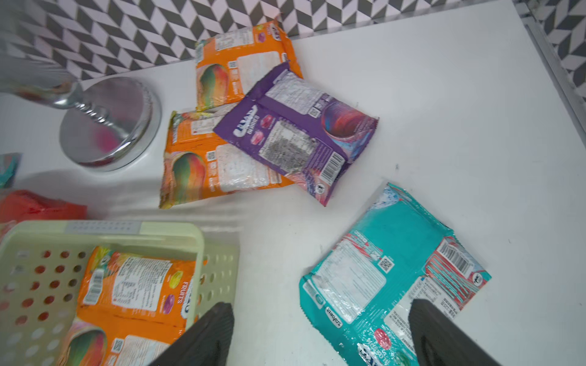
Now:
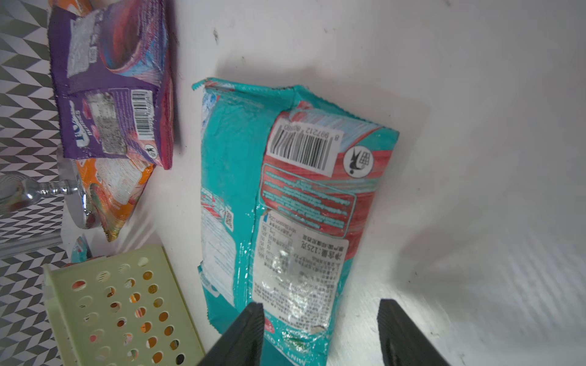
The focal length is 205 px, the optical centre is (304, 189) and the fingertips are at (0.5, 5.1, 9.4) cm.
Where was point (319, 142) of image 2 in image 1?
[465, 262]
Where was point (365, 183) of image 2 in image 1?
[476, 289]
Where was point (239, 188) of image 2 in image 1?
[406, 253]
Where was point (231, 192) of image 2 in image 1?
[396, 251]
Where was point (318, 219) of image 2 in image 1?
[454, 294]
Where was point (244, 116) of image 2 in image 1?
[424, 224]
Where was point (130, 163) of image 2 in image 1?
[268, 172]
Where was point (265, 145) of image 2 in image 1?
[437, 245]
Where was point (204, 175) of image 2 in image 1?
[366, 227]
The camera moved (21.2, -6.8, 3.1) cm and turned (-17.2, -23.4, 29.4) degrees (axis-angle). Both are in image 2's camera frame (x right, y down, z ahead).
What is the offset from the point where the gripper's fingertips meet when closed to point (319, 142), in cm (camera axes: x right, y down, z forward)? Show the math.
In image 1: (465, 262)
Lens distortion: small
With the camera's turn undone = (465, 262) rotated by (17.2, 23.4, -29.4) degrees = (692, 49)
Parallax in x = 692 - 319 = 373 px
Pixels from centre = 692 - 304 = 388 px
Depth = (focal length × move right - pixels from centre × move ahead) / parallax = (205 × 21.2 - 388 × 3.1) / 373 = (4346 - 1202.8) / 373 = 3143.2 / 373 = 8.4 cm
Right of the camera = (x - centre x) × depth / focal length = (319 - 304) × 8.4 / 205 = 0.6 cm
Down from the camera = (y - centre y) × depth / focal length = (142 - 189) × 8.4 / 205 = -1.9 cm
Offset = (right, down, depth) - fingertips = (0.6, -1.9, 8.4) - (0.5, 5.1, 9.4) = (0.1, -7.0, -1.0) cm
Would closing now pinch that exact spot? no
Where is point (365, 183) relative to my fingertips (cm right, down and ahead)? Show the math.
In image 1: (476, 289)
Lens distortion: small
With the camera's turn undone = (476, 289) rotated by (17.2, 23.4, -29.4) degrees = (732, 79)
Parallax in x = 732 - 365 = 367 px
Pixels from centre = 732 - 304 = 428 px
Depth = (focal length × move right - pixels from centre × move ahead) / parallax = (205 × 21.2 - 428 × 3.1) / 367 = (4346 - 1326.8) / 367 = 3019.2 / 367 = 8.2 cm
Right of the camera = (x - centre x) × depth / focal length = (365 - 304) × 8.2 / 205 = 2.4 cm
Down from the camera = (y - centre y) × depth / focal length = (183 - 189) × 8.2 / 205 = -0.2 cm
Offset = (right, down, depth) - fingertips = (2.4, -0.2, 8.2) - (0.5, 5.1, 9.4) = (1.9, -5.3, -1.2) cm
Would closing now pinch that exact spot? no
